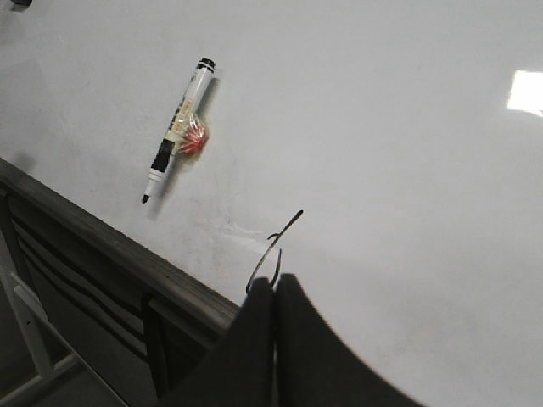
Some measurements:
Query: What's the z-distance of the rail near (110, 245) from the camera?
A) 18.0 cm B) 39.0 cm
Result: B
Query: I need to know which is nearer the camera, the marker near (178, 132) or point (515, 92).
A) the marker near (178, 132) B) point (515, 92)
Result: B
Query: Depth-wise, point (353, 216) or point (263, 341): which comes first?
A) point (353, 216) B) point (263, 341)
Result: B
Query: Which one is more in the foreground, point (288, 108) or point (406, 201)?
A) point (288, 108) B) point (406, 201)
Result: B
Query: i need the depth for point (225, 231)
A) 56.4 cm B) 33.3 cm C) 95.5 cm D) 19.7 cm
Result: B
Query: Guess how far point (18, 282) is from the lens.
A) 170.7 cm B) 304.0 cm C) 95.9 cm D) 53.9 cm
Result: C
